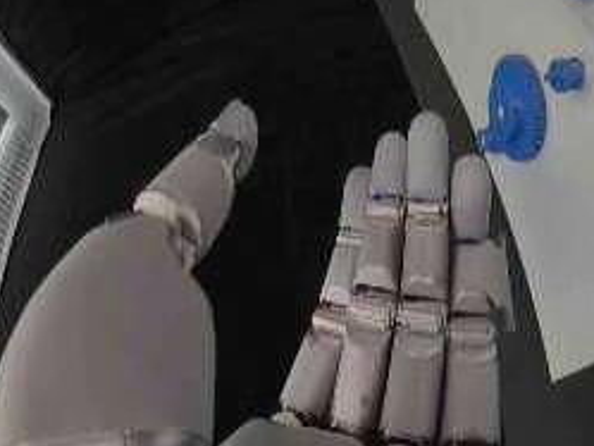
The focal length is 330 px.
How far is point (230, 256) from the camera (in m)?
0.732
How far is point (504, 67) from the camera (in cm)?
17.1
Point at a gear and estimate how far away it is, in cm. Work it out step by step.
Pixel: (514, 106)
Edges: (515, 56), (515, 160)
Apparent size = 160 - 56 = 104 px
Physical size ≈ 5.7 cm
Distance from the camera = focal length * physical size / apparent size = 330 * 5.7 / 104 = 18.1 cm
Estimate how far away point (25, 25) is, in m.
1.022
